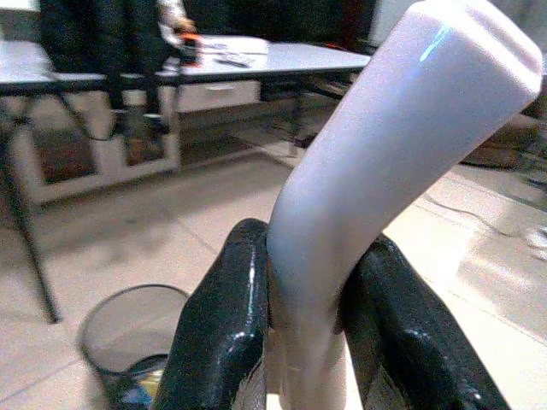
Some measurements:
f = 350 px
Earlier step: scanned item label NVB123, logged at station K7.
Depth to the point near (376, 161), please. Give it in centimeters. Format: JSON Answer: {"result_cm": 6.2}
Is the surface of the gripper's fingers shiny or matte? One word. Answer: Shiny
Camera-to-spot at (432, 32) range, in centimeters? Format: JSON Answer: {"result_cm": 5.9}
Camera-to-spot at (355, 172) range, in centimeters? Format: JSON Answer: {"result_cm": 6.3}
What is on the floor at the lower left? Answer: It looks like a round, dark mesh waste bin.
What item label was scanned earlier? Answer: Label NVB123
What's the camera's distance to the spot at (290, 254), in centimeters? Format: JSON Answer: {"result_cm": 7.1}
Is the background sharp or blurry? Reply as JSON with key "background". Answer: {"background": "blurry"}
